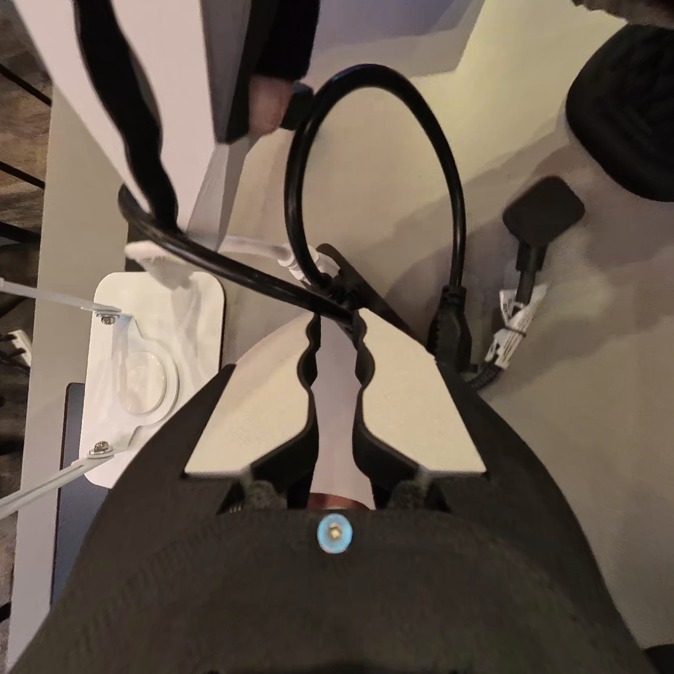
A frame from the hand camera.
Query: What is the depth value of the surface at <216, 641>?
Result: About 0.038 m.
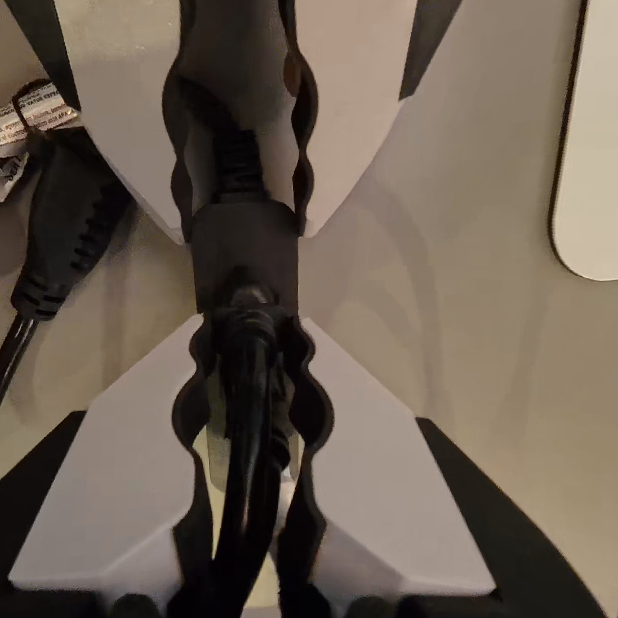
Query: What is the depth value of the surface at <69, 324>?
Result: About 0.177 m.
